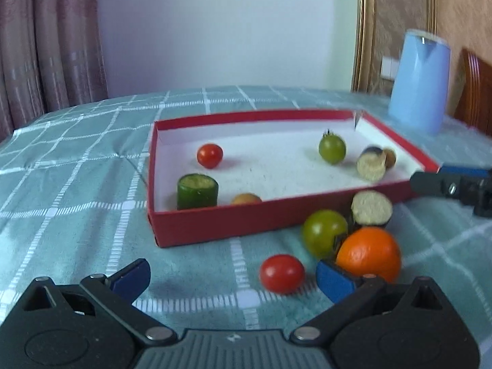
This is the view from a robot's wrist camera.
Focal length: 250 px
Query: In which direction, left or right, would the blue kettle travel across the frame if it were brought toward the middle?
Result: left
Query: From the camera, which is not to the left of the other, the blue kettle or the green tomato near 322,225?
Result: the blue kettle
Query: In image coordinates where y increases downward, which object has the bigger y value: the blue kettle or the red cherry tomato near 209,153?
Result: the red cherry tomato
Query: Tap the red cherry tomato near 209,153 on its left side, camera view. Does the red cherry tomato near 209,153 end up closer or farther, relative to the green tomato near 322,225?
Result: closer
Query: If this were one lens of a stereo pair, which would show the larger disparity between left and right images: the green tomato near 322,225 or the blue kettle?
Result: the green tomato
